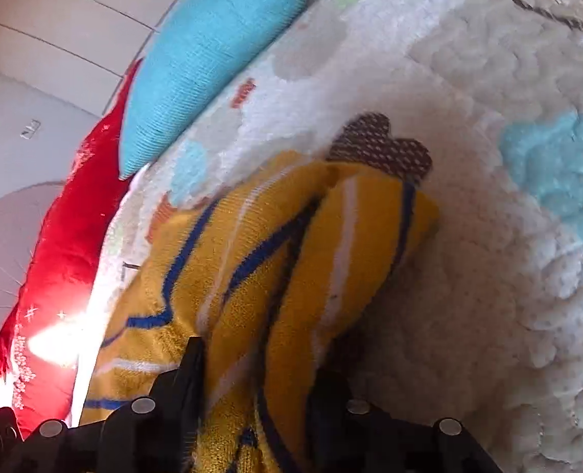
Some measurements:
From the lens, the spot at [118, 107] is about 31.9 in away.
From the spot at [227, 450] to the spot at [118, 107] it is 39.8 in.
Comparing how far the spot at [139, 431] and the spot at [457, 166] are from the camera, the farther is the spot at [457, 166].
